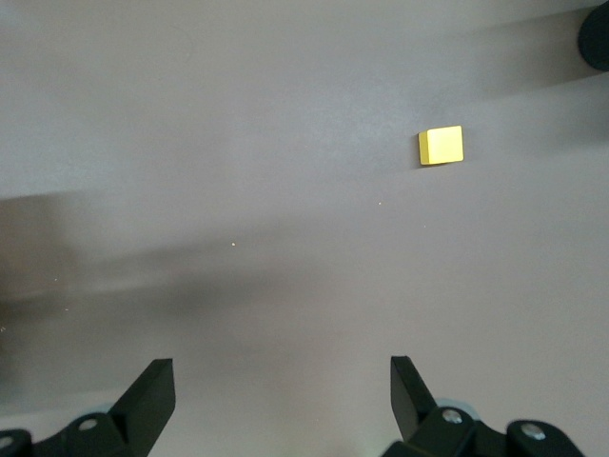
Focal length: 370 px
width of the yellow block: 64 millimetres
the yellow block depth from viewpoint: 528 millimetres
